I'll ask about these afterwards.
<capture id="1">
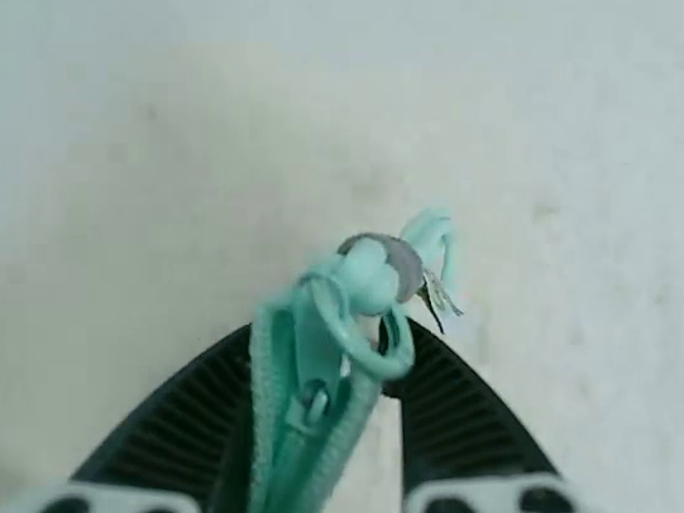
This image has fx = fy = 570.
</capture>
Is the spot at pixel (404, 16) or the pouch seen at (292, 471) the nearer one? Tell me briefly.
It looks like the pouch seen at (292, 471) is nearer.
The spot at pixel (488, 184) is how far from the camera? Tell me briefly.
Roughly 327 millimeters from the viewpoint.
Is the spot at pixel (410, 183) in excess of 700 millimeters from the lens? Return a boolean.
False
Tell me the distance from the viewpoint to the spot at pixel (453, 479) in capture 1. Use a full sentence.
The camera is 84 millimeters from the spot at pixel (453, 479) in capture 1.
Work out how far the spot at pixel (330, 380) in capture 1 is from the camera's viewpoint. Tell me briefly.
Around 115 millimeters.
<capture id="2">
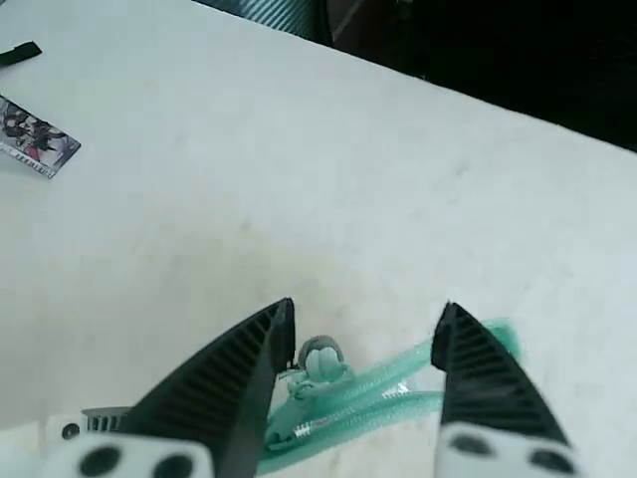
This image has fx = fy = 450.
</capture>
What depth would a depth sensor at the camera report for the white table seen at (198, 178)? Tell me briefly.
439 millimeters from the camera.
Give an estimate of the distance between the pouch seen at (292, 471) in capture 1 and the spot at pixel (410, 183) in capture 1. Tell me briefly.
About 242 millimeters.
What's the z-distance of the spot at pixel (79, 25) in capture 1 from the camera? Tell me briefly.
Roughly 351 millimeters.
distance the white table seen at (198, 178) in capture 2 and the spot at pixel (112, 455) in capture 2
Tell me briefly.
Roughly 391 millimeters.
